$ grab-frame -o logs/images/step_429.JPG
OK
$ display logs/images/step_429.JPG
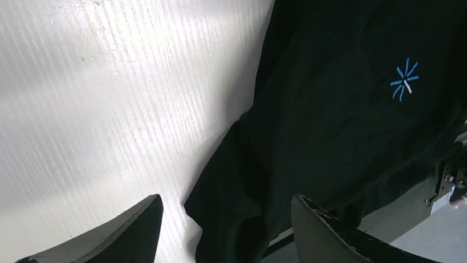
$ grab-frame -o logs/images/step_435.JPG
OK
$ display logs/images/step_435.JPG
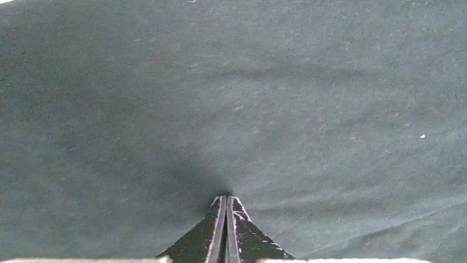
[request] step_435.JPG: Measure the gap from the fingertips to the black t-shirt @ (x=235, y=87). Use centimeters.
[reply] 5.3
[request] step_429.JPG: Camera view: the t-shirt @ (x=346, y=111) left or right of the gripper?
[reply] right
